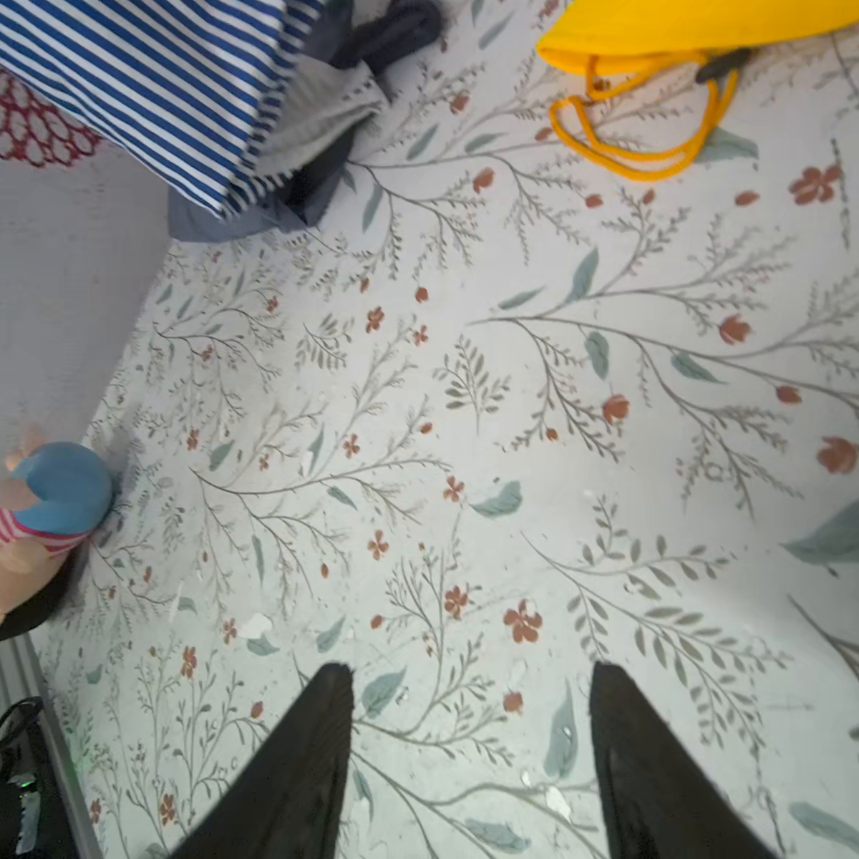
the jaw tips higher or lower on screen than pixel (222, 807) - higher
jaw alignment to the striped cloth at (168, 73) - left by 6.5 inches, then up by 5.1 inches
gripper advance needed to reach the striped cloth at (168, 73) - 9.6 inches
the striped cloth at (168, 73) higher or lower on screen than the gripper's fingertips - higher
